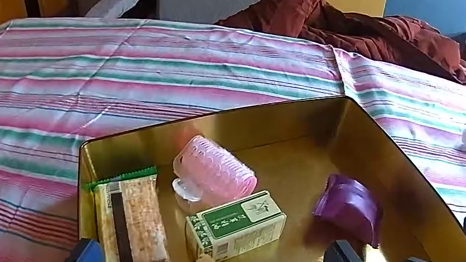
Counting objects from the left edge of the photo, would the pink roller be counted before the snack bar?
no
From the viewpoint of someone facing the lens, which side is the snack bar on when compared to the pink roller, right or left?
right
